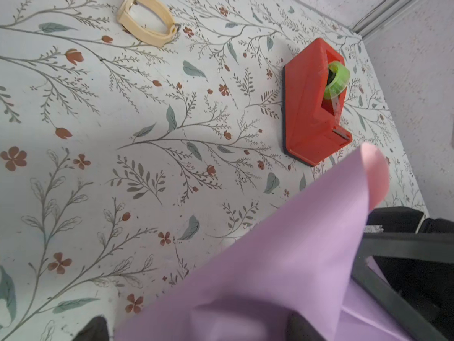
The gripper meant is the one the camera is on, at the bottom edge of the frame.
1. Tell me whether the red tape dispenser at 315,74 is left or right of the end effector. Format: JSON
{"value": "right"}
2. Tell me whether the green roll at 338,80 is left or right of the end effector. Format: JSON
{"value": "right"}
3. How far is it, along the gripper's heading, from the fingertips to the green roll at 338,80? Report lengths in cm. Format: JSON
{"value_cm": 29.1}
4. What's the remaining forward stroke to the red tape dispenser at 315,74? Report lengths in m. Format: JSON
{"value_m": 0.304}
